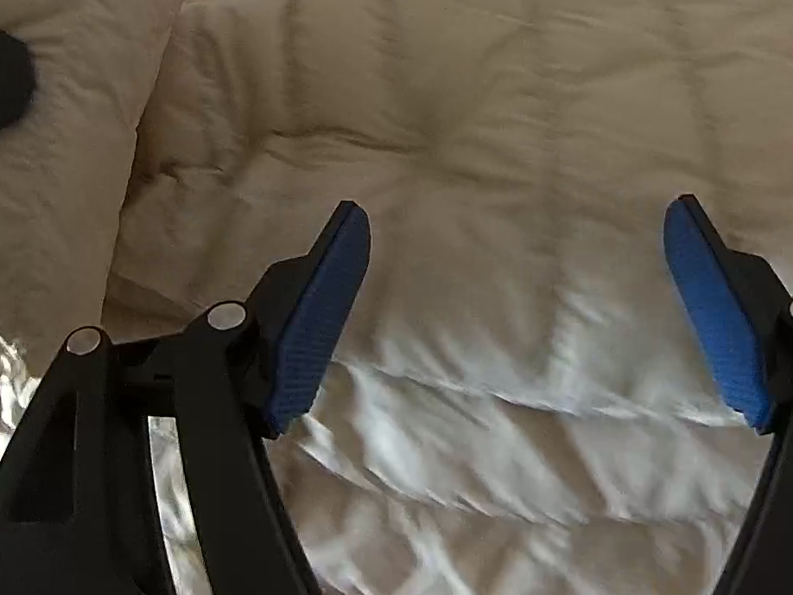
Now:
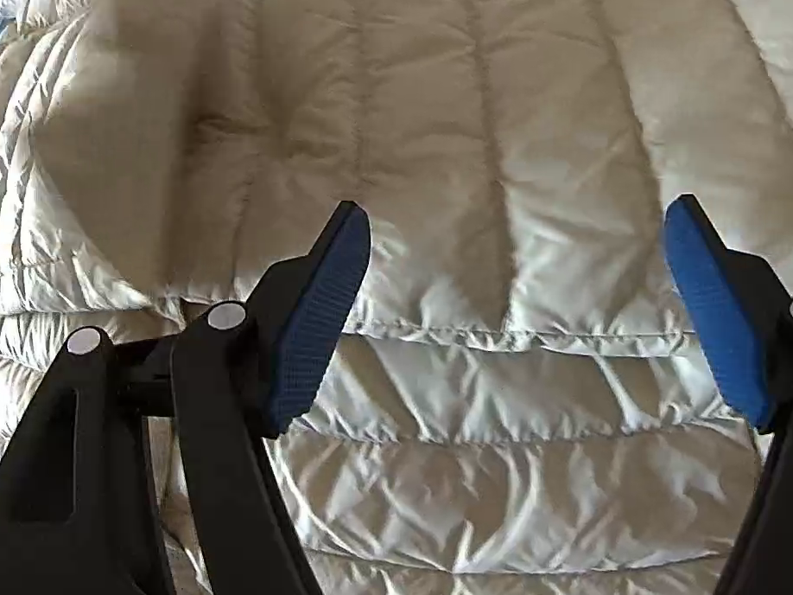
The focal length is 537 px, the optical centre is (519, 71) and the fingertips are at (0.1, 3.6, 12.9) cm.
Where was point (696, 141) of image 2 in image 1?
out of view
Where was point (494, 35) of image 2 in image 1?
[704, 47]
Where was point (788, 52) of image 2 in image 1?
out of view
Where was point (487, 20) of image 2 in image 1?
[693, 28]
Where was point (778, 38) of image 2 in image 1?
out of view
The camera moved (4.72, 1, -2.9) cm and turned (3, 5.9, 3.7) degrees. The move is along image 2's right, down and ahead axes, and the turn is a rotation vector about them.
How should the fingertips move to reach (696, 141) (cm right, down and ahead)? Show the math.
Same point in image 1: out of view, so can't triangulate
Estimated depth ≈ 14.3 cm
Right of the camera ≈ 4.9 cm
Down from the camera ≈ 2.0 cm
From the fingertips = (right, down, depth) − fingertips = (4.9, 2.0, 14.3) − (0.1, 3.6, 12.9) = (4.8, -1.6, 1.4) cm
Between the fingers? no
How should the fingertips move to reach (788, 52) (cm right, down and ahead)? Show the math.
Same point in image 1: out of view, so can't triangulate
Estimated depth ≈ 14.9 cm
Right of the camera ≈ 8.2 cm
Down from the camera ≈ -0.6 cm
From the fingertips = (right, down, depth) − fingertips = (8.2, -0.6, 14.9) − (0.1, 3.6, 12.9) = (8.1, -4.2, 2.0) cm
Between the fingers? no
